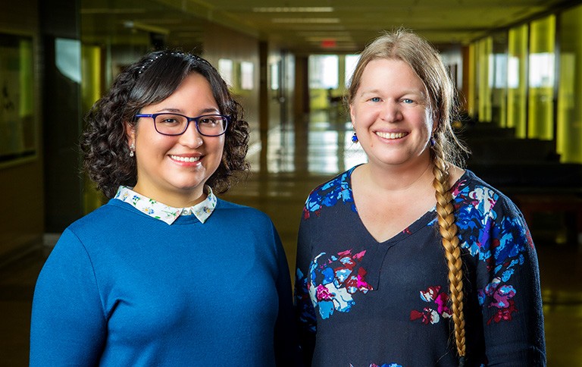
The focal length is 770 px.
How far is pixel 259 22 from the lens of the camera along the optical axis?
66.2 feet

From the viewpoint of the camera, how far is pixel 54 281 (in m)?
1.72

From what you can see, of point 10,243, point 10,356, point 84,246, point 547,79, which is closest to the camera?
point 84,246

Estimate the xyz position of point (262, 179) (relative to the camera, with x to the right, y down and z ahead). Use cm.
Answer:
(-52, -8, 1407)

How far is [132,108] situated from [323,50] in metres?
39.9

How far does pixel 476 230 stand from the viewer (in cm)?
190

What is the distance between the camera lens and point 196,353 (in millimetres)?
1794

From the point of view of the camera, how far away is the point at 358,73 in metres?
2.03

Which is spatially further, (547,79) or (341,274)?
(547,79)

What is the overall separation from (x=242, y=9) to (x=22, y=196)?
858 cm

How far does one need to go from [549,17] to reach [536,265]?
14.7 metres

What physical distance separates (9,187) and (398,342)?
23.4ft

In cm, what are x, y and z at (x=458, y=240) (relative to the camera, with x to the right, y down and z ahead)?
(41, 14, 189)

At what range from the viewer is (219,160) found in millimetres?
1940

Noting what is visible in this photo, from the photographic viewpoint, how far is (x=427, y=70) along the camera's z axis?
1947 millimetres

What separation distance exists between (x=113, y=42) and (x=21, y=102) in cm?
147

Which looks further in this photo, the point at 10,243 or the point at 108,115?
the point at 10,243

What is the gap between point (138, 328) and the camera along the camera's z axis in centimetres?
174

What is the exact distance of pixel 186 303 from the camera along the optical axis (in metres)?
1.78

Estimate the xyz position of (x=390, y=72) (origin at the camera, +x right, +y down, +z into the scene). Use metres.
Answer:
(0.25, -0.28, 1.95)

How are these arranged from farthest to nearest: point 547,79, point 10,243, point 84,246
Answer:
point 547,79
point 10,243
point 84,246

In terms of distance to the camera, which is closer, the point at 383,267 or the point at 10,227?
the point at 383,267

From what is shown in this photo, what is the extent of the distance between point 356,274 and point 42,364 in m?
0.79
